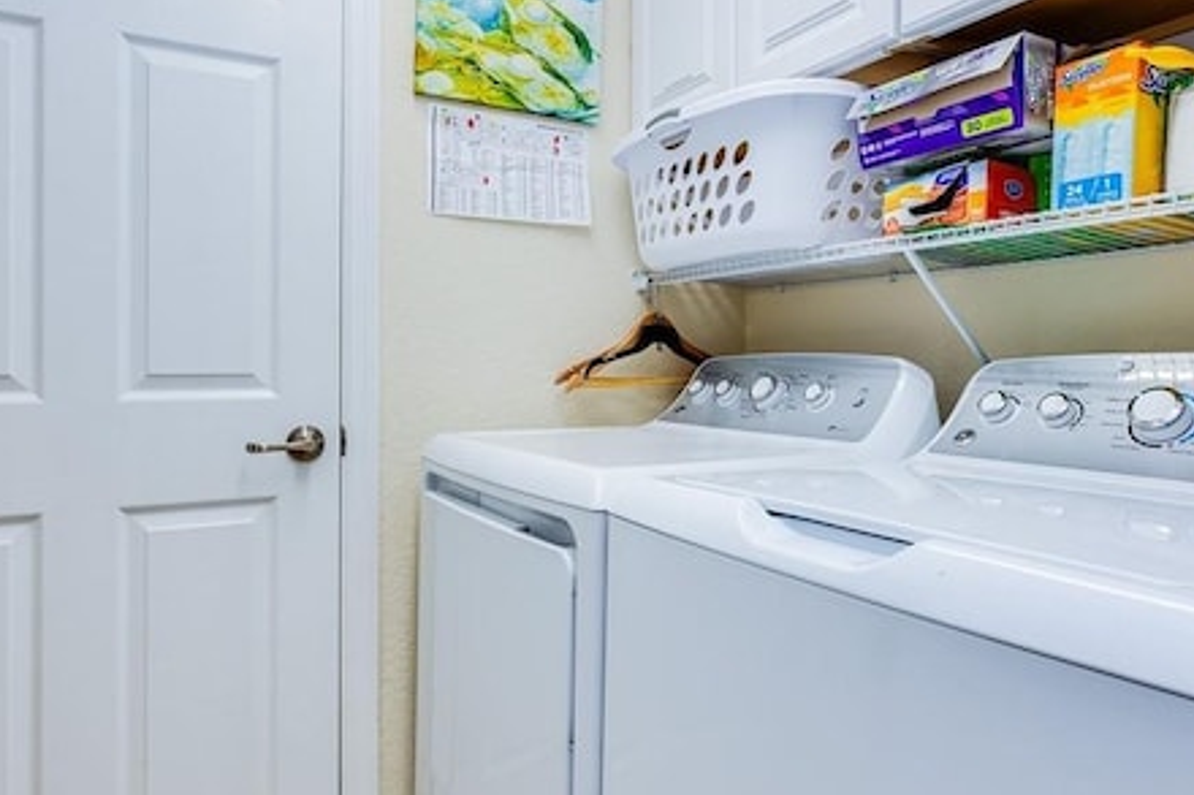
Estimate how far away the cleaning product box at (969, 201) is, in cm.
128.6
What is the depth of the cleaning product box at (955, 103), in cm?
122.8
